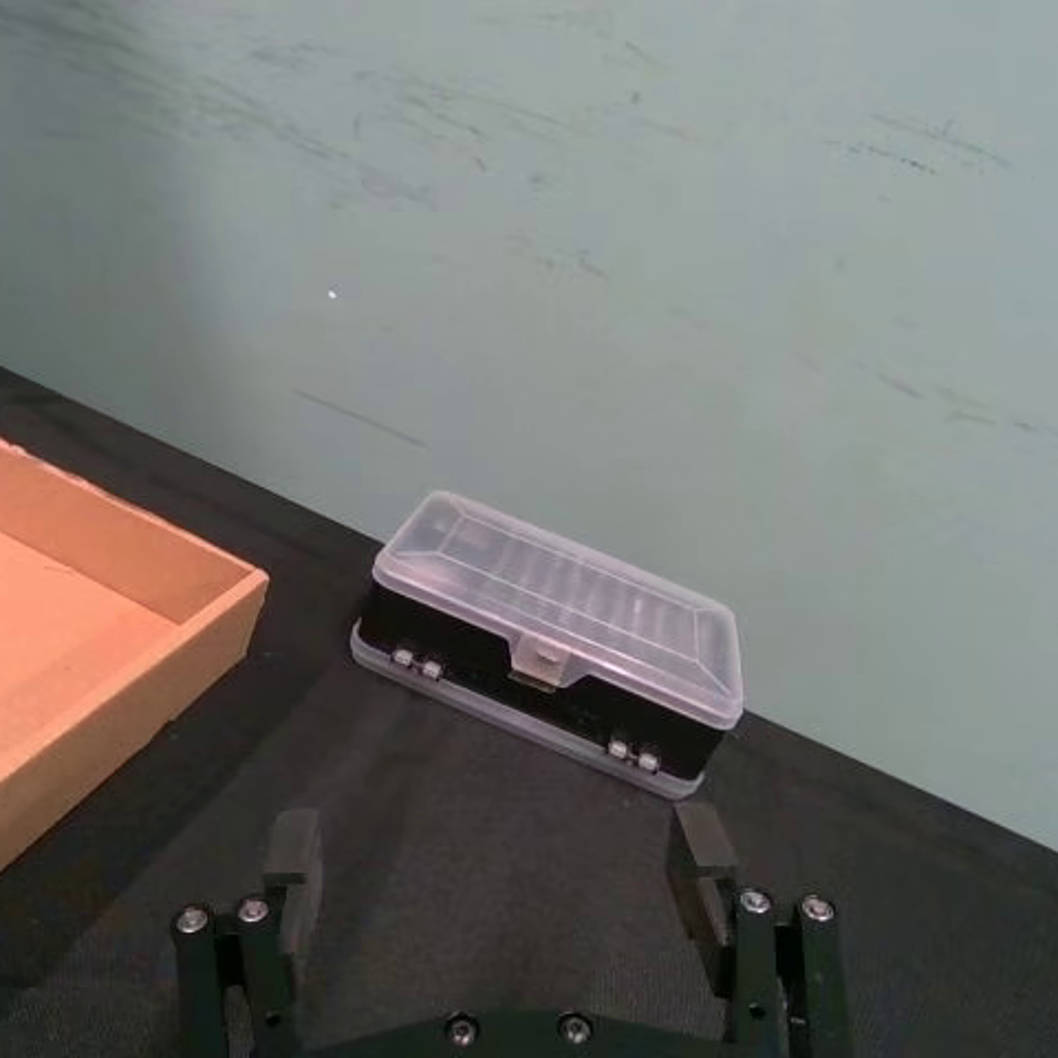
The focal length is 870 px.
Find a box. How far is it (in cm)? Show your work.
Pixel: (536, 633)
Opposite edges: (376, 566), (737, 718)
Span in the image = √((737 − 376)² + (718 − 566)²) = 392 px
Real span ≈ 15.2 cm
Distance from the camera = focal length × real span / span in the image = 870 × 15.2 / 392 = 33.7 cm
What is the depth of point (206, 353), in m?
0.765
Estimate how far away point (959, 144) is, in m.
0.529
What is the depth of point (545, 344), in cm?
66.4
